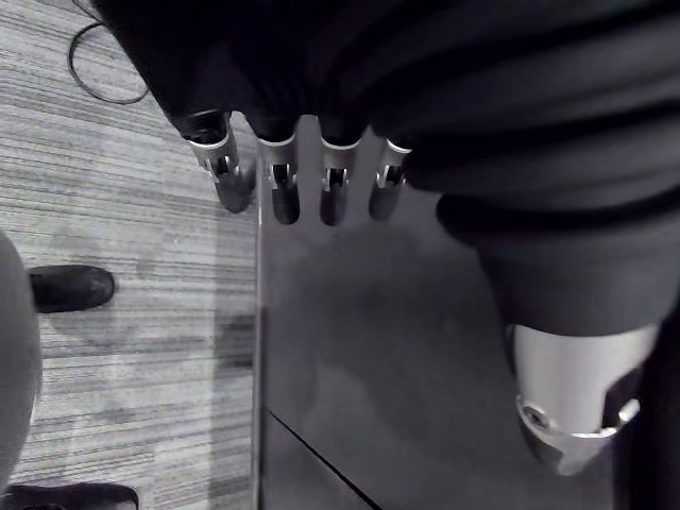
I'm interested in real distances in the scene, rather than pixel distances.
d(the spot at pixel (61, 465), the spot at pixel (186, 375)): 20.9 centimetres
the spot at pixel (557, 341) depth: 7.9 centimetres
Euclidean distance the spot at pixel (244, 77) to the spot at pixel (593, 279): 7.9 centimetres
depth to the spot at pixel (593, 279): 6.4 centimetres
